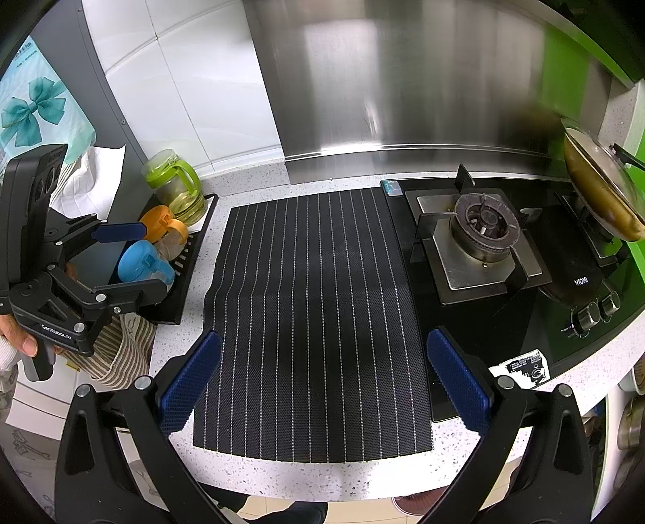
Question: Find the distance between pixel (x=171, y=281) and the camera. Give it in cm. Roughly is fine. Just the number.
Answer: 35

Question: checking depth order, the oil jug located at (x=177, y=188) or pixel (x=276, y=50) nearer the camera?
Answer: pixel (x=276, y=50)

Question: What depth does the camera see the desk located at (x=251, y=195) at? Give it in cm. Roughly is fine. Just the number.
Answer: 49

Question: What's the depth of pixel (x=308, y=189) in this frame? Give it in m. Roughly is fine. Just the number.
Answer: 0.48

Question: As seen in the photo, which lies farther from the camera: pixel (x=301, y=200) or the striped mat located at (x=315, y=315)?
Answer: pixel (x=301, y=200)

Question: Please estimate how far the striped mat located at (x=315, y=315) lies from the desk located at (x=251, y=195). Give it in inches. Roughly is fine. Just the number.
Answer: 12

